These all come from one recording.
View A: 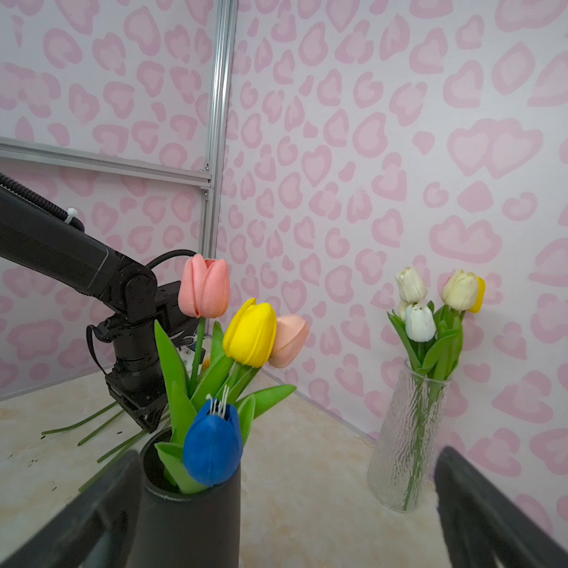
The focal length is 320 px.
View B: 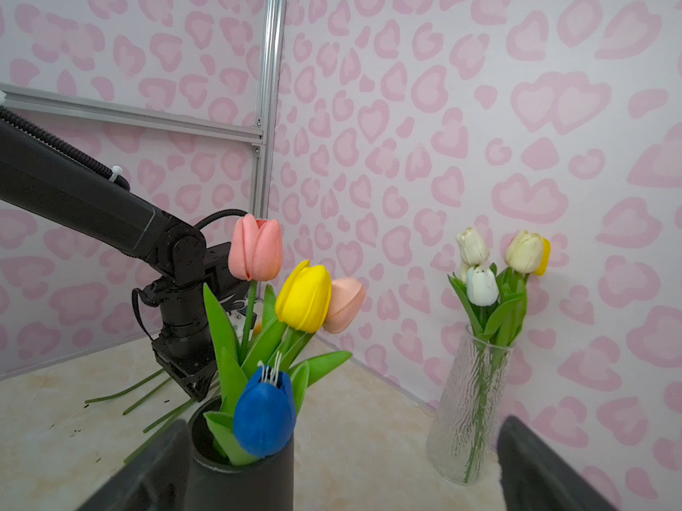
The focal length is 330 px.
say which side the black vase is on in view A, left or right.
left
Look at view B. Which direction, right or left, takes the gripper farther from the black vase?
right
